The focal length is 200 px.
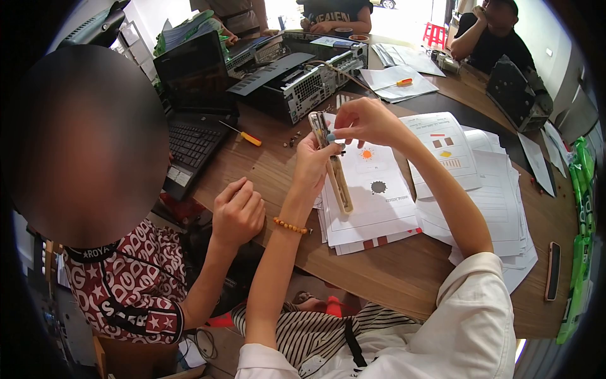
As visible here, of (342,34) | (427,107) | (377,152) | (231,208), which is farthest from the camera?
(342,34)

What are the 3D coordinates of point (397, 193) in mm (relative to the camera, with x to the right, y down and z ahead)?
(149, 3, 315)

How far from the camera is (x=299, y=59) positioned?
440mm

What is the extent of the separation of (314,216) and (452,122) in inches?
14.17

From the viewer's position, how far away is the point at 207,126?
0.464 meters

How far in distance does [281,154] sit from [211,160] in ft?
0.590

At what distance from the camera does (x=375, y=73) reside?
0.489 metres

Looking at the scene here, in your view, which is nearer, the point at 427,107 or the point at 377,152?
the point at 377,152

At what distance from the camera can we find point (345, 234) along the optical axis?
29.4 centimetres

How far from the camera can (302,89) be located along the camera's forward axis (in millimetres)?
378

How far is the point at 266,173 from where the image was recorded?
15.13 inches

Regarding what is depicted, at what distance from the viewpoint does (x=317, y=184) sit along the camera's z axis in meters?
0.282

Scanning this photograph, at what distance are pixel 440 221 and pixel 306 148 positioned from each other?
0.255 m

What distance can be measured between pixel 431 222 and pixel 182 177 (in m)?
0.527

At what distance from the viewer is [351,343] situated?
14.14 inches

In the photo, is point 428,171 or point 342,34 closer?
point 428,171

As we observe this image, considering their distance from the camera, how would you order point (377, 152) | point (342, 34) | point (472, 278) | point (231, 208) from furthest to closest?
point (342, 34) → point (377, 152) → point (231, 208) → point (472, 278)

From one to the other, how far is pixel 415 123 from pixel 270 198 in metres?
0.346

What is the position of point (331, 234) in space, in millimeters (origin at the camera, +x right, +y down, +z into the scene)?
(32, 66, 298)

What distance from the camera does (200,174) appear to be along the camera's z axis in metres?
0.403

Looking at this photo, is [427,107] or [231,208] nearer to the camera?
[231,208]

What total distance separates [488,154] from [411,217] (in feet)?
0.780

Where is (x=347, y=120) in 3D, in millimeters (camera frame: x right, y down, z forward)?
(57, -112, 286)
